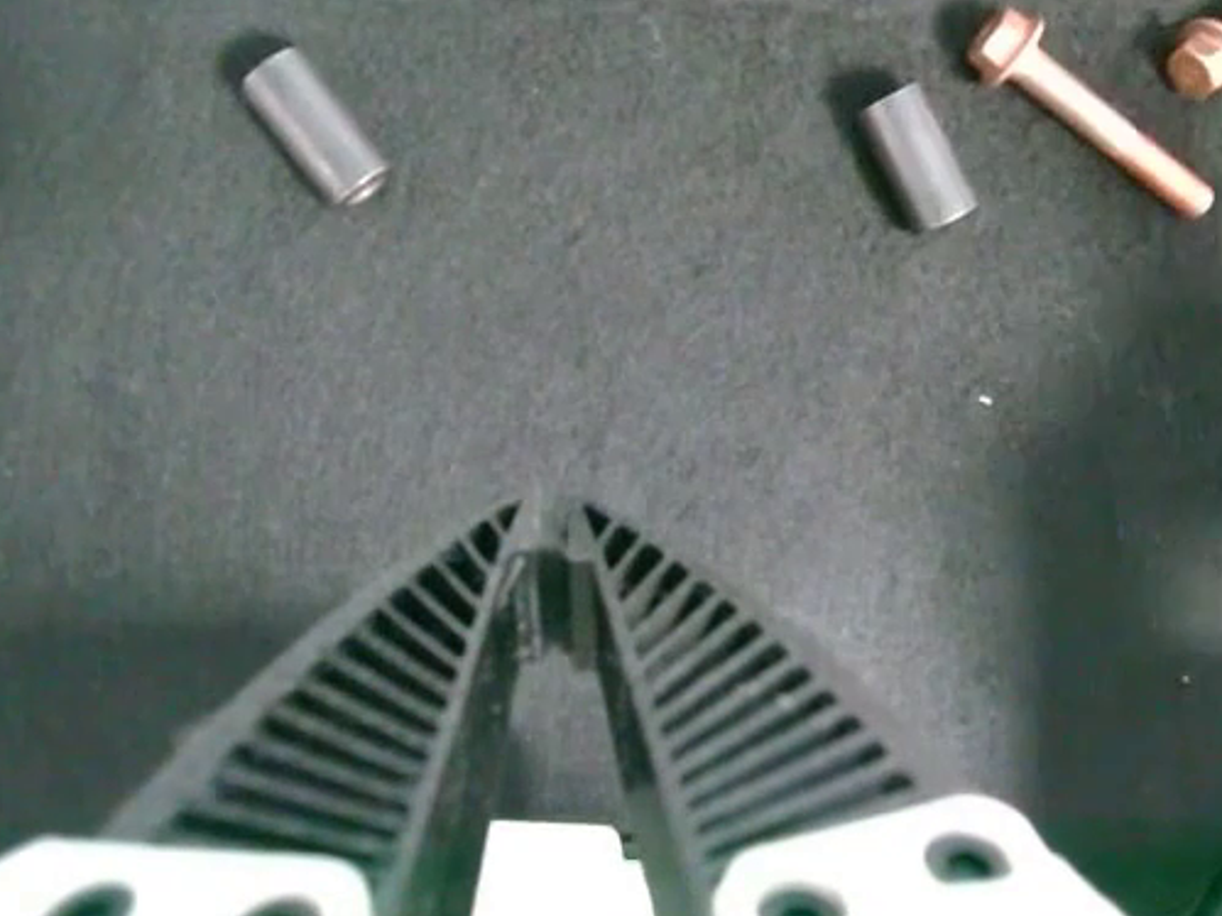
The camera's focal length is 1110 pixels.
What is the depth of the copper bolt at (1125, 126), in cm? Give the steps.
Physical size ≈ 7.1 cm
Opposite edges: (981, 29), (1206, 181)
Size in the image = sqrt((1206 - 981)^2 + (181 - 29)^2) = 272 px
Depth = focal length * physical size / size in the image = 1110 * 7.1 / 272 = 29.0 cm
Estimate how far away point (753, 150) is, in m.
0.268
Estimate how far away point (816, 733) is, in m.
0.089
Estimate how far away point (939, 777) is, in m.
0.084
